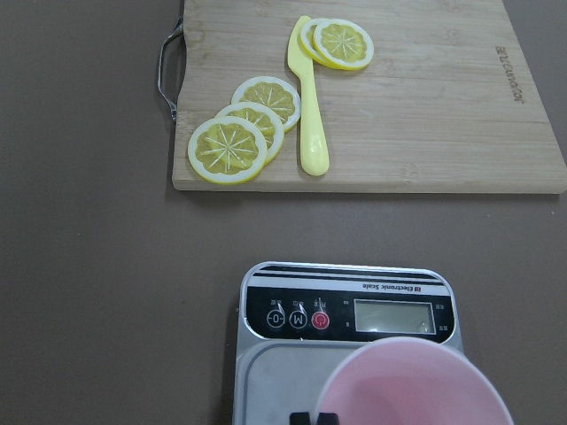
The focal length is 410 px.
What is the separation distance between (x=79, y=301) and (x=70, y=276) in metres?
0.019

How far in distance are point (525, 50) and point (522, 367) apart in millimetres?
326

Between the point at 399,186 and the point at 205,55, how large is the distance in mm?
198

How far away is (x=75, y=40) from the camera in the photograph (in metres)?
0.367

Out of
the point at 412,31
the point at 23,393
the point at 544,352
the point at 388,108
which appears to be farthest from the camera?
the point at 412,31

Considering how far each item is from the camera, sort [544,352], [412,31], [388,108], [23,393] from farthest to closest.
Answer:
[412,31], [388,108], [544,352], [23,393]

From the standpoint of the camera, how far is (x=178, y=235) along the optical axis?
0.302m

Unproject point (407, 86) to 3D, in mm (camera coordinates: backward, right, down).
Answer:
(-368, 110, -115)

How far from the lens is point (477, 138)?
353mm

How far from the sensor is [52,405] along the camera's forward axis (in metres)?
0.248

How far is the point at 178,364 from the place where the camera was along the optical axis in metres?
0.266

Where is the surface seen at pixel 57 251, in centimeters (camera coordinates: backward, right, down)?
(-28.7, -15.8, 2.6)

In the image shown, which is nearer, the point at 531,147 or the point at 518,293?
the point at 518,293

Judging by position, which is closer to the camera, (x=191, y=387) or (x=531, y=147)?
(x=191, y=387)

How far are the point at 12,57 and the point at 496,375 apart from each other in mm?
459

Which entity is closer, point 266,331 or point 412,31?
point 266,331

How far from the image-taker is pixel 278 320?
0.864 feet

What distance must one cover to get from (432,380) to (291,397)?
7.9 cm

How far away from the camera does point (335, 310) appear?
10.65 inches

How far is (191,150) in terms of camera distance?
1.005 feet

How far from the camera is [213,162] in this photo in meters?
0.304

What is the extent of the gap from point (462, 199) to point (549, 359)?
0.439ft

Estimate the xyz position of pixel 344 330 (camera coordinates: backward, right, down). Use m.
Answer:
(-0.266, 0.039, 0.075)
